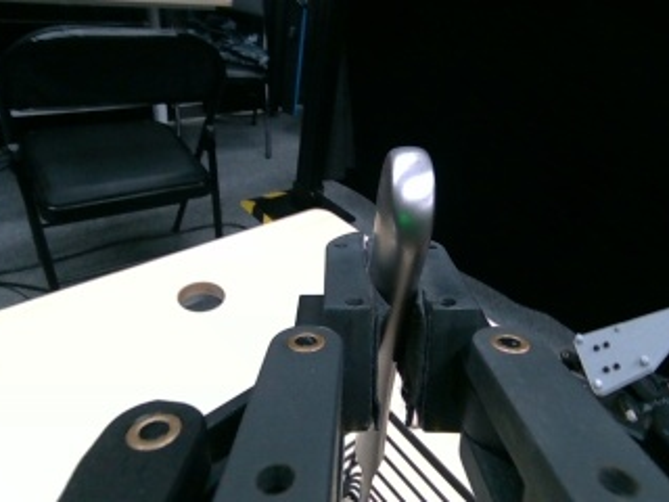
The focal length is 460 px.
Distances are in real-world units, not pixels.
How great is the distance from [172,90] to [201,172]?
0.716 feet

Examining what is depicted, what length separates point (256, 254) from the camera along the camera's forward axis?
572 mm

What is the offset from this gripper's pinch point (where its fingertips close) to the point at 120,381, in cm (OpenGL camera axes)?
(-19.7, -10.5, -28.1)

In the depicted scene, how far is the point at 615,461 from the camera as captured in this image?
0.160 ft

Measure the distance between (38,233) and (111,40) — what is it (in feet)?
1.623

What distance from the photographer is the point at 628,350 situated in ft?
0.990

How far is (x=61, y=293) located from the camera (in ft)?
1.553

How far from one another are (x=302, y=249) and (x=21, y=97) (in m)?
0.683

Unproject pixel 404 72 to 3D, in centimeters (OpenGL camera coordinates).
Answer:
(21.3, 54.2, -136.8)

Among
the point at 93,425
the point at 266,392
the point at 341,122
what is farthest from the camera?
the point at 341,122

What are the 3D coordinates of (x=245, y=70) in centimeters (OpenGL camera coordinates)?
(-39.1, 79.8, -200.7)

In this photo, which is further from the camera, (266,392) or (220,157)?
(220,157)

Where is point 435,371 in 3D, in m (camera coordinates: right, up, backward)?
(0.018, -0.022, -0.082)

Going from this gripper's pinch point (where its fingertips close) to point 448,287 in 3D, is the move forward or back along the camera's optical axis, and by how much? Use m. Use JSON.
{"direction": "back", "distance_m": 0.027}

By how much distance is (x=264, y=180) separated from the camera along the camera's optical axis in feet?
6.730

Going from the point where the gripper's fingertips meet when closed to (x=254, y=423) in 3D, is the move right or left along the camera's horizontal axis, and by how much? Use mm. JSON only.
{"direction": "left", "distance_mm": 22}

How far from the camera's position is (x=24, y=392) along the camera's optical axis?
37.4cm

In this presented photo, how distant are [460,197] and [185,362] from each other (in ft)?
3.456

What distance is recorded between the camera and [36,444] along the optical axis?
1.118ft

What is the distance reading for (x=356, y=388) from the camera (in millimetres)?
81

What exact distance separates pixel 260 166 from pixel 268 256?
5.475 ft

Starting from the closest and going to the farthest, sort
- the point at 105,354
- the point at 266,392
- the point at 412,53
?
1. the point at 266,392
2. the point at 105,354
3. the point at 412,53

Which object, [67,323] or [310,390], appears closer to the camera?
[310,390]

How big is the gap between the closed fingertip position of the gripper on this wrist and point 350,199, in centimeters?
161.3

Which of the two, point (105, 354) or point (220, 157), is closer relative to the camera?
point (105, 354)

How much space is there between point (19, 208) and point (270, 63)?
134.6cm

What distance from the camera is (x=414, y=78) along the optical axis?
4.408 ft
